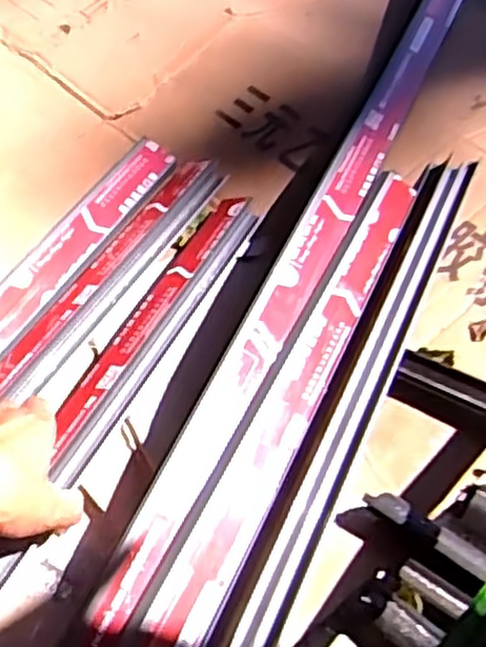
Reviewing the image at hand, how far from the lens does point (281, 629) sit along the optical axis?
0.498m

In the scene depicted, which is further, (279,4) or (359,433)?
(279,4)

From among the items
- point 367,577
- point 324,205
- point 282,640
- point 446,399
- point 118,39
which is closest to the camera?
point 282,640

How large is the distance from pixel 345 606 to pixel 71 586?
195 millimetres

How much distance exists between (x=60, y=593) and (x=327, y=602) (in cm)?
18.8

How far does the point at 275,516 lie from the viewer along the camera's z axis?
548 millimetres

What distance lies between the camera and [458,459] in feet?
1.949

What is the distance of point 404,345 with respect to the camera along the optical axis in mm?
636

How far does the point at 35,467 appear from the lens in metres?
0.495

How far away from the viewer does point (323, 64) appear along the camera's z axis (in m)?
0.866

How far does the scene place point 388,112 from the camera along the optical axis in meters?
0.773

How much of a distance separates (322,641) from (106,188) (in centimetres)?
48.2

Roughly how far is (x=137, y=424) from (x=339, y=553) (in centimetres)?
19.1

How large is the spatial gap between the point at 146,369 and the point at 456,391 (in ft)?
0.841

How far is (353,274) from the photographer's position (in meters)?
0.666

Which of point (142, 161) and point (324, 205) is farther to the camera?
point (142, 161)

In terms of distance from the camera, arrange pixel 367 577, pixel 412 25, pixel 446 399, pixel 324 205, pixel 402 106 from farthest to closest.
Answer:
pixel 412 25 > pixel 402 106 > pixel 324 205 > pixel 446 399 > pixel 367 577

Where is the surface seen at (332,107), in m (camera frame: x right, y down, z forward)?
(0.098, -0.235, 0.821)

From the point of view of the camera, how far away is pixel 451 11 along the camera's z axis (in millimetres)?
897

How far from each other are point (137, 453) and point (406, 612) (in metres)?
0.232

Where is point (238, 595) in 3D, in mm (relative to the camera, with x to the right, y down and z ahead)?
(-3, 184, 514)

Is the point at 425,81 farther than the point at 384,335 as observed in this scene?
Yes

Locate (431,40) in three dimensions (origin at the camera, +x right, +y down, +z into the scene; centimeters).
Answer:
(21.6, -32.5, 86.5)
